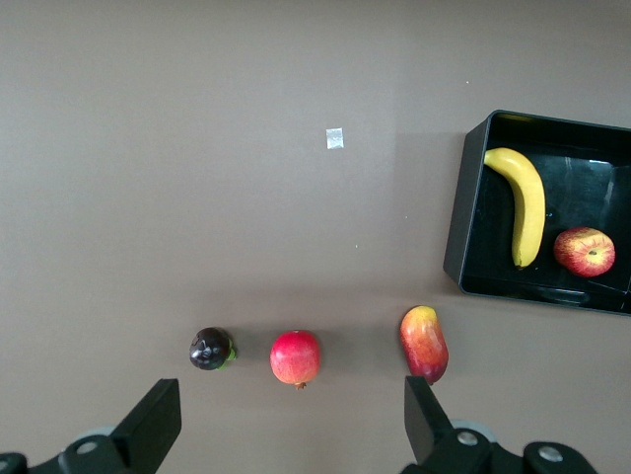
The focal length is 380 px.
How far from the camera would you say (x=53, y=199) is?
593 mm

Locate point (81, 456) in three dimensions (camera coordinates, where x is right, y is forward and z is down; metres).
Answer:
(-0.062, 0.099, 0.056)

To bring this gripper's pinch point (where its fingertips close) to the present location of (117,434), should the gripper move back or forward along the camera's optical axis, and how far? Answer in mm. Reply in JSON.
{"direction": "back", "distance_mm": 50}

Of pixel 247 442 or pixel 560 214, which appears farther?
pixel 247 442

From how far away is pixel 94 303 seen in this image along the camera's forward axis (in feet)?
2.008

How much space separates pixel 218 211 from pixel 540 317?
542mm

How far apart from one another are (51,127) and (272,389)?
53.6cm

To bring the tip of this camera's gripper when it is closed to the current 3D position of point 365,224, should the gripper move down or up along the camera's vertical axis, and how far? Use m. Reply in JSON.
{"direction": "up", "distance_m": 0.088}

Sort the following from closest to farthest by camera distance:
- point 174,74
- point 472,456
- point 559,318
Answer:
point 472,456 < point 174,74 < point 559,318

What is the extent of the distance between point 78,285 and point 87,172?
182 mm

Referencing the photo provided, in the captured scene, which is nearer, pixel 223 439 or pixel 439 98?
pixel 439 98

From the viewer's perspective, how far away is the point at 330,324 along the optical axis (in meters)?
0.612

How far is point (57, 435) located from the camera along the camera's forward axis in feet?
2.095

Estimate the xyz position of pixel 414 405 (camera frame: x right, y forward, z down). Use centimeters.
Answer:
(3.3, 13.2, 5.7)

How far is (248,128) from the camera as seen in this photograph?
22.80 inches

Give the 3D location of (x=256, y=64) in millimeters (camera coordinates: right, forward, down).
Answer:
(-92, 569, -264)

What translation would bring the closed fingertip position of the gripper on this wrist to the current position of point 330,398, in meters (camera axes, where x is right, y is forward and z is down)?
(0.030, 0.463, 0.196)

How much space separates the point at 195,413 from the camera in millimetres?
632

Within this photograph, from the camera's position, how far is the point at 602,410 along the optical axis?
62.9 centimetres

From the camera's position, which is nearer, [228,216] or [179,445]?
[228,216]

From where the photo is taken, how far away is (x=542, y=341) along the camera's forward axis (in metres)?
0.616

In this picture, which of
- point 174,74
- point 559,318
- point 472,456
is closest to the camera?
point 472,456

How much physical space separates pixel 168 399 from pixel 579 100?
0.683 meters

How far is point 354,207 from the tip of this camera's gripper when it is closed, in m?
0.447

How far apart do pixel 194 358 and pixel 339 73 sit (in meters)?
0.475

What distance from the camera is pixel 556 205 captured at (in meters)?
0.592

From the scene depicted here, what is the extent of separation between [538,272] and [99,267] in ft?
2.297
